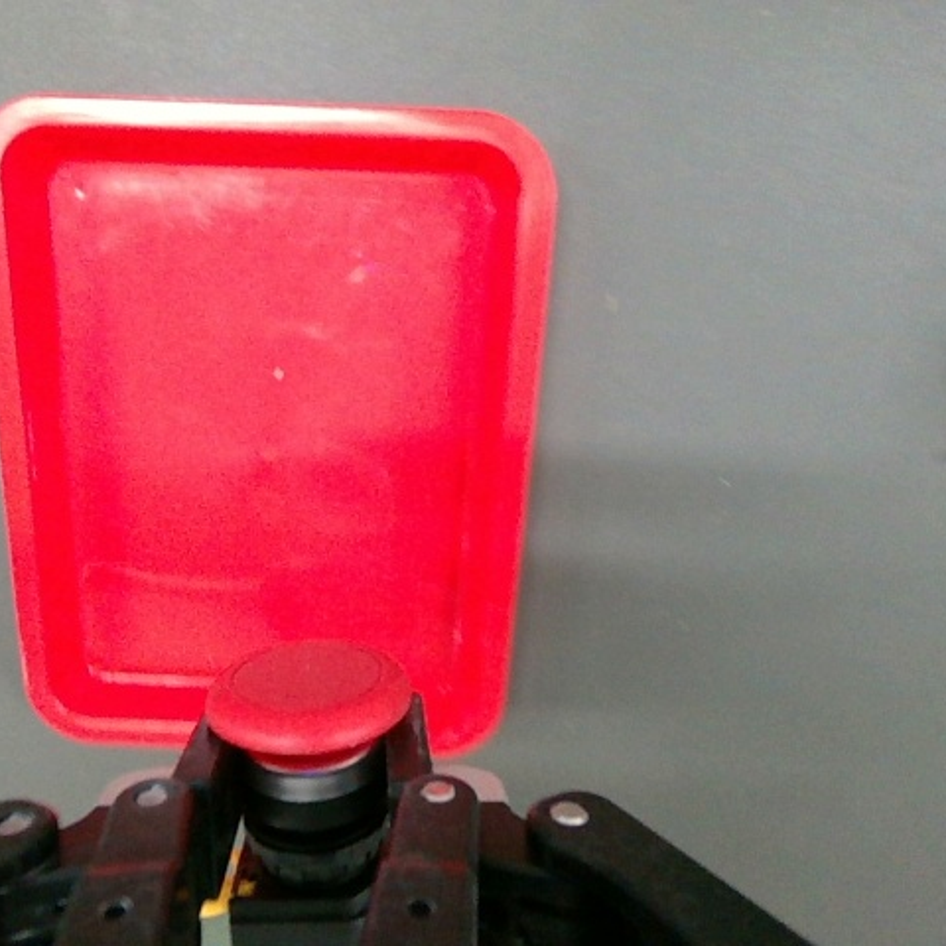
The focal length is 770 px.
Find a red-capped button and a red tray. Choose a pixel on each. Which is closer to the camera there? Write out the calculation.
Red-capped button: pixel (304, 704), depth ≈ 14.1 cm
Red tray: pixel (265, 314), depth ≈ 38.6 cm
Comparison: 14.1 < 38.6
Answer: red-capped button
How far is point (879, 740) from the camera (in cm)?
45.3
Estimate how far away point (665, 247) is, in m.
0.375
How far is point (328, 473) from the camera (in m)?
0.410
